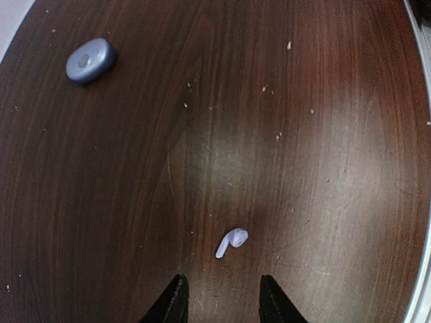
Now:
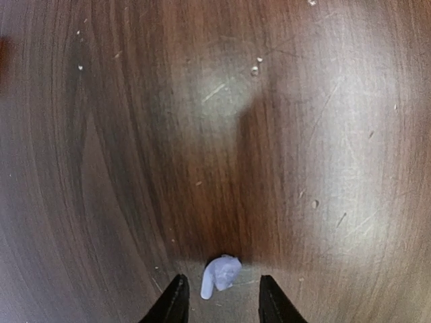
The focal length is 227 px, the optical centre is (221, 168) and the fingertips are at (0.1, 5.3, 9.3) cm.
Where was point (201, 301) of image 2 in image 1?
[213, 261]
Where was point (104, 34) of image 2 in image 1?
[206, 93]
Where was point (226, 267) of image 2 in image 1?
[239, 234]
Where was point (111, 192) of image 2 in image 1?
[182, 179]
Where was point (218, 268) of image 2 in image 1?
[234, 236]
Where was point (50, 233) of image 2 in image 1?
[114, 192]
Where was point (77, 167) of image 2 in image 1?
[163, 159]
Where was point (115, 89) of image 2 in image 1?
[205, 126]
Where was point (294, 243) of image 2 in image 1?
[278, 231]
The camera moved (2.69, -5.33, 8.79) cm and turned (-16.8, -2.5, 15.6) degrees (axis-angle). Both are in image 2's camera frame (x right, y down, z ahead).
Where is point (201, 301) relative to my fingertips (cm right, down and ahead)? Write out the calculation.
Match in image 1: (213, 261)
Lens distortion: too large to triangulate
Depth ≈ 11.6 cm
Right of the camera ≈ -1.2 cm
Down from the camera ≈ 7.7 cm
From the fingertips = (right, down, depth) - fingertips = (-1.2, 7.7, 11.6) - (0.1, 5.3, 9.3) = (-1.3, 2.4, 2.3) cm
If I closed now, would that point be between the fingertips? no
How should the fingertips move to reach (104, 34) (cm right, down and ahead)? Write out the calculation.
Match in image 1: (206, 93)
Lens distortion: too large to triangulate
Depth ≈ 9.2 cm
Right of the camera ≈ -6.0 cm
Down from the camera ≈ -6.8 cm
From the fingertips = (right, down, depth) - fingertips = (-6.0, -6.8, 9.2) - (0.1, 5.3, 9.3) = (-6.1, -12.1, -0.1) cm
If I closed now, would that point be between the fingertips? no
